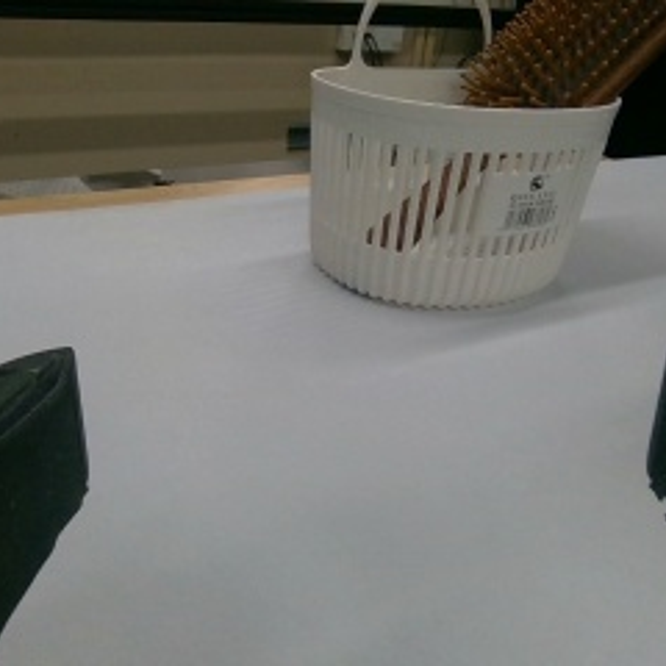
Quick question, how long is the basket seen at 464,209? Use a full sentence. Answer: At full length, the basket seen at 464,209 measures close to 14.1 centimeters.
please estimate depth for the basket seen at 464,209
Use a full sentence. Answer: The depth of the basket seen at 464,209 is 27.6 centimeters.
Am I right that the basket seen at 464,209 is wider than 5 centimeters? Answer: Yep
